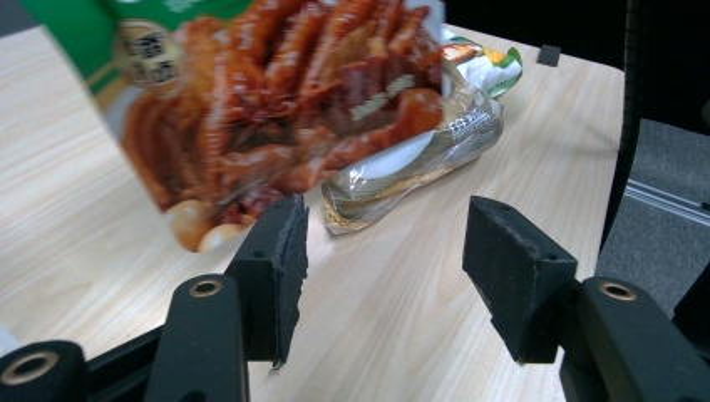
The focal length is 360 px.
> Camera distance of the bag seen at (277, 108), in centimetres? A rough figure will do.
~17 cm
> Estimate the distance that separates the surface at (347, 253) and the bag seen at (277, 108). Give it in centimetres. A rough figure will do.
~9 cm
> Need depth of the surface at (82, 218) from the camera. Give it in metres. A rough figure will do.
~0.23 m
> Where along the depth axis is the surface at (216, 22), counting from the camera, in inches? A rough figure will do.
~6 in
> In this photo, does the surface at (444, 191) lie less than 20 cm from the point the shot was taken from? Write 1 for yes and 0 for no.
0
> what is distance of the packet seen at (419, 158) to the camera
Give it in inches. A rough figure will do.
~9 in
